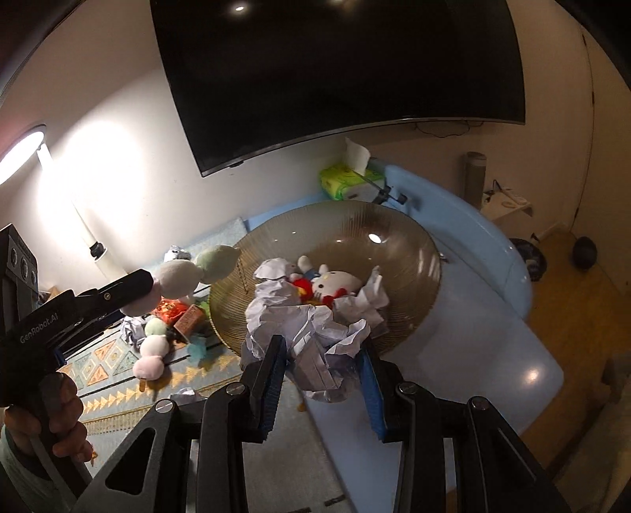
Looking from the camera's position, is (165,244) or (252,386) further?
(165,244)

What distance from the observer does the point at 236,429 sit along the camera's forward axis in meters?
0.061

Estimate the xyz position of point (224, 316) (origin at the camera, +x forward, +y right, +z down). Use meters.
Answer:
(0.262, -0.107, 0.042)

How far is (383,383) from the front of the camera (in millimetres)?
80

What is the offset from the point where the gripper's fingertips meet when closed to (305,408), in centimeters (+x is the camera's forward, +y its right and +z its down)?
(9.5, -1.5, 9.6)

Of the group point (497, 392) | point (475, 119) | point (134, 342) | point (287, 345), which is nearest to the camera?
point (287, 345)

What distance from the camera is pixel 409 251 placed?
11.24 inches

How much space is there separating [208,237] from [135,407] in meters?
0.394

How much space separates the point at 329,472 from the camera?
6.78 inches

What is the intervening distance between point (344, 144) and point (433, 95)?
0.240 metres

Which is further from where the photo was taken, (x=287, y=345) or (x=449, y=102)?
(x=449, y=102)

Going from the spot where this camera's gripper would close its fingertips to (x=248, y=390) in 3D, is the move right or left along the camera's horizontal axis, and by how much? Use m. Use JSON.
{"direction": "left", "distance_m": 0.026}

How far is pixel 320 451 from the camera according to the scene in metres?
0.189

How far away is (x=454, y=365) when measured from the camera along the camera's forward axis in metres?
0.220

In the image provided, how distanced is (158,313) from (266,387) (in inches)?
12.78

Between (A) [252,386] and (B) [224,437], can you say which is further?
(A) [252,386]

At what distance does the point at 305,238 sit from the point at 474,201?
64.2 cm

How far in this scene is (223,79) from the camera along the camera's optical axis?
256 mm

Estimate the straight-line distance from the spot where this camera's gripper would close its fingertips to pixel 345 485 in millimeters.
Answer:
155

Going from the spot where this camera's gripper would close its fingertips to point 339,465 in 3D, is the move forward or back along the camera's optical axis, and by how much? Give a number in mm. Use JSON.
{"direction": "forward", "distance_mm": 47}

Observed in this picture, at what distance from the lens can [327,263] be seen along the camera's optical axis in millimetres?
353

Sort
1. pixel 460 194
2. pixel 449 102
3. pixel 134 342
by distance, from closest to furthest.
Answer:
pixel 134 342
pixel 449 102
pixel 460 194

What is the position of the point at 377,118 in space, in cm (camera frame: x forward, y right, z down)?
(37.5, 11.1, -30.2)

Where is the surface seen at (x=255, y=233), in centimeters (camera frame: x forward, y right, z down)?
(34.9, -9.3, -6.9)

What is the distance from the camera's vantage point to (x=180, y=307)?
0.318 meters

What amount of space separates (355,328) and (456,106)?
1.931 ft

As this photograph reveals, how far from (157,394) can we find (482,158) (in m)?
0.944
